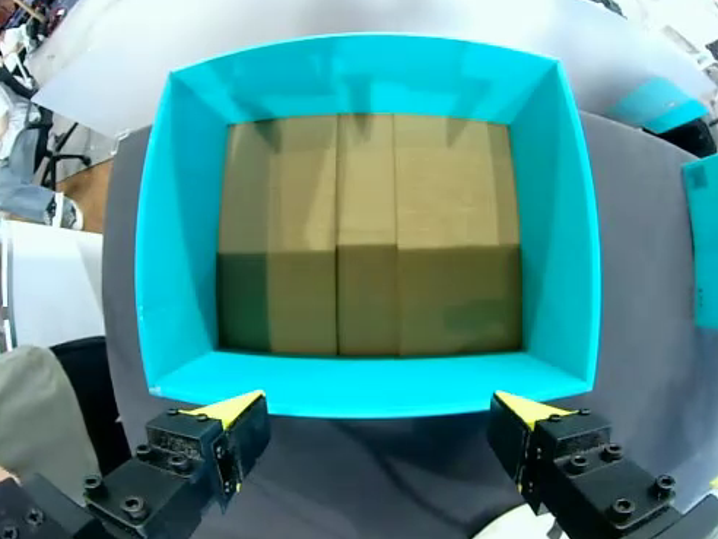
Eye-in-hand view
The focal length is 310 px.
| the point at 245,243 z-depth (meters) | 0.340 |
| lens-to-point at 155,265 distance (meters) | 0.228 |
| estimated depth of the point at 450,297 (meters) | 0.324 |
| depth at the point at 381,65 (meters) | 0.245 |
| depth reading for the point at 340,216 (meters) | 0.334 |
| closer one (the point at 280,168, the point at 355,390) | point at 355,390 |
